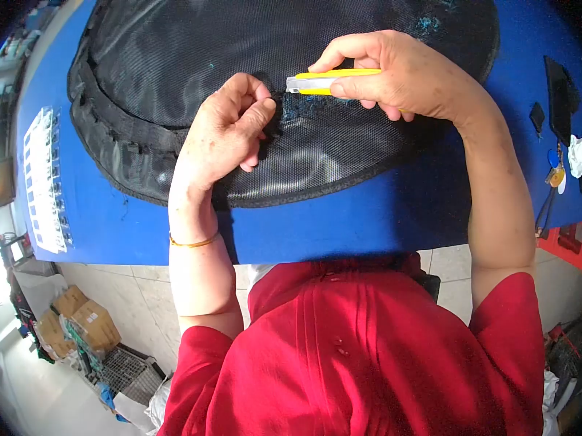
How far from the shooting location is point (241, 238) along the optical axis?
289 millimetres

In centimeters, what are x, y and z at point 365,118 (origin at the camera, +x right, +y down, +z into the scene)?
(8.2, -11.0, 21.9)

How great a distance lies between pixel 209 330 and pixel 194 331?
0.080ft

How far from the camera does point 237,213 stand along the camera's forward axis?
278mm

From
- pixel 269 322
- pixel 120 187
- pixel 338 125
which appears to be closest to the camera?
pixel 269 322

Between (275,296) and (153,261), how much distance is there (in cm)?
22.4

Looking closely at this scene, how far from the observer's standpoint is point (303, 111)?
0.226m

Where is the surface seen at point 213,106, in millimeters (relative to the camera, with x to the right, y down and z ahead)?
(-69, -100, 172)

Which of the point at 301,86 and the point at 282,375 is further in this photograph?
the point at 301,86

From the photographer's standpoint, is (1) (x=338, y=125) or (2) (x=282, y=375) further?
(1) (x=338, y=125)

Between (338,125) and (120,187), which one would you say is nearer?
(338,125)

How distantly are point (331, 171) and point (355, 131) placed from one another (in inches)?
2.10

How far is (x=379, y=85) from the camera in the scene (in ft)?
0.474

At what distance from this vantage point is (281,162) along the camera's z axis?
0.809 feet

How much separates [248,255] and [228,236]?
37 mm

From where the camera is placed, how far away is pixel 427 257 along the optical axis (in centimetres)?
92.5

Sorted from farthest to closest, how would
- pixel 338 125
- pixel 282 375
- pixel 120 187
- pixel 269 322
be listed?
pixel 120 187 > pixel 338 125 > pixel 269 322 > pixel 282 375

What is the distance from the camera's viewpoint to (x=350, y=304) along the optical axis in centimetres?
19.9

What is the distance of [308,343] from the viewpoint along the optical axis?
0.169m

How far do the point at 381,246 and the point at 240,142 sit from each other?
0.662ft

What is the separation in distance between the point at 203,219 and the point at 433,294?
0.437 meters

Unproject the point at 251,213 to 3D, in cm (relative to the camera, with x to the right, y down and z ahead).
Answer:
(-4.9, -0.6, 27.4)

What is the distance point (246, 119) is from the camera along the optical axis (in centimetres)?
19.2
